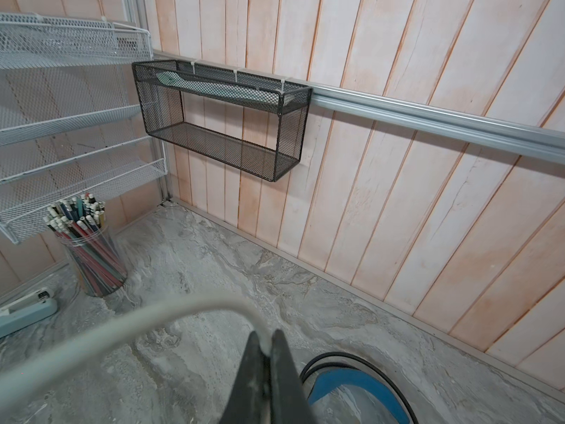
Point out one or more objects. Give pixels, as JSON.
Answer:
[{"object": "white cable", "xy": [89, 336]}]

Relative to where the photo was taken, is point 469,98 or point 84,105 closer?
point 469,98

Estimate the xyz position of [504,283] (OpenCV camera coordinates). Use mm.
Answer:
(394, 119, 458)

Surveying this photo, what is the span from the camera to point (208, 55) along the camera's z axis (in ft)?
1.68

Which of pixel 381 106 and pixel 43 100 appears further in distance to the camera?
pixel 43 100

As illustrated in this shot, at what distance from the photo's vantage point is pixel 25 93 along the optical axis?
1.332 ft

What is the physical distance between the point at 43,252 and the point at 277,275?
0.57 meters

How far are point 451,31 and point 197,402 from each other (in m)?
0.63

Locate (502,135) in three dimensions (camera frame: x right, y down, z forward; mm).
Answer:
(293, -97, 341)

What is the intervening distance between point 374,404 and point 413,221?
0.999ft

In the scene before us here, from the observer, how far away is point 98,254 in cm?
42.7

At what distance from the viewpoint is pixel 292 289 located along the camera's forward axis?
548 millimetres

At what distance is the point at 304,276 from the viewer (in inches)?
22.98

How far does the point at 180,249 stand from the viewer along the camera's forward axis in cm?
59.4

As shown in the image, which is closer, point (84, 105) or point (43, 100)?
point (43, 100)

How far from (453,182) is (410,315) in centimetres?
30.5

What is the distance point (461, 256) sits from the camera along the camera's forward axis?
1.544 feet

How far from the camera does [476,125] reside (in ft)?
1.13
